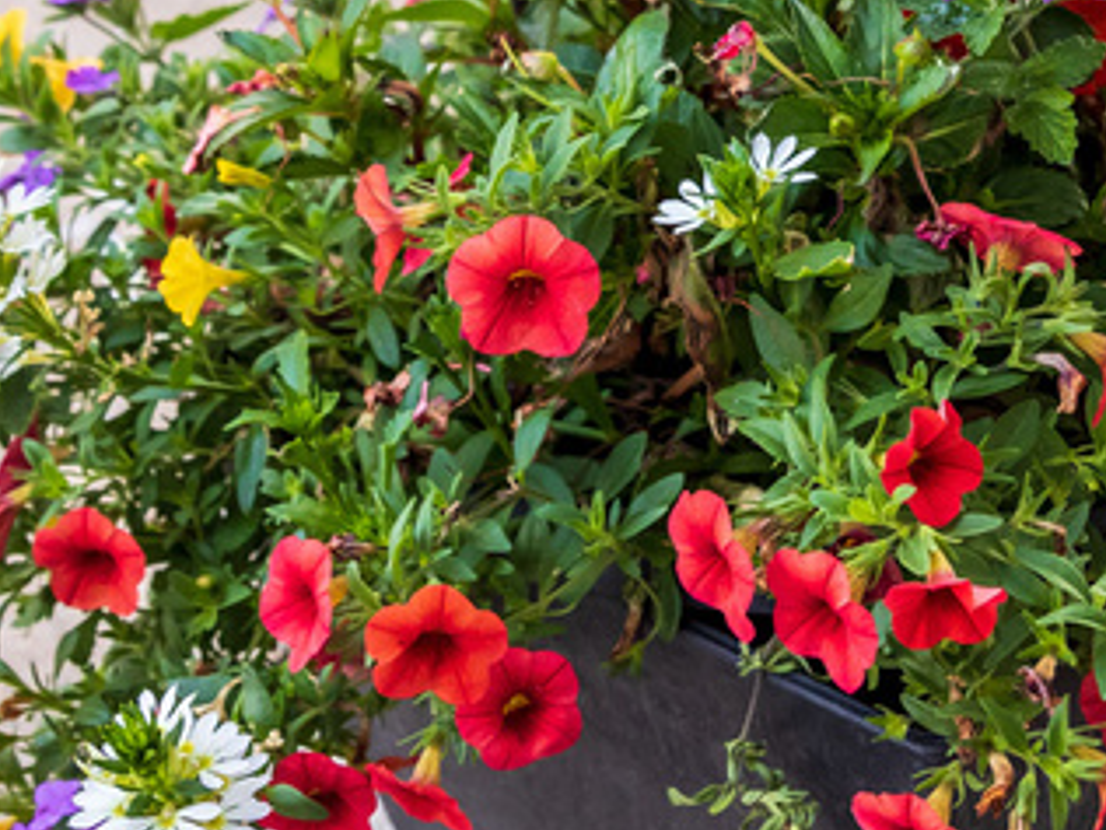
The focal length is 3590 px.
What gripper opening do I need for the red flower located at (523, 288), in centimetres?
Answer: 2.9
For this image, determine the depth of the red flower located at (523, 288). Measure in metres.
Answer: 0.709
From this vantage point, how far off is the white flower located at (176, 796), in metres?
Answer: 0.721
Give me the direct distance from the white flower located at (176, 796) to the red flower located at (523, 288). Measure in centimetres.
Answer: 12.5
